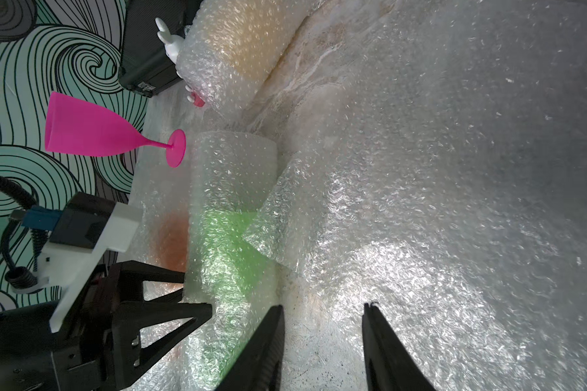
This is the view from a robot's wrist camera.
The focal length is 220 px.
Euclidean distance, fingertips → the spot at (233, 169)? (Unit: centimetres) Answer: 19.6 centimetres.
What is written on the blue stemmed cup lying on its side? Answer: The stemmed cup is bright pink rather than blue, and no writing is visible on it.
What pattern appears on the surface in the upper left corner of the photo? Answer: It bears a pattern of dark curving lines and swirls over green, grey and white areas.
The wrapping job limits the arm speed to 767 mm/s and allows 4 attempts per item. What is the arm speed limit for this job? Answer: The arm speed limit is 767 mm/s.
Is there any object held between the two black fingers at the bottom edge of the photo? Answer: No, there is no object visibly held between those two fingers.
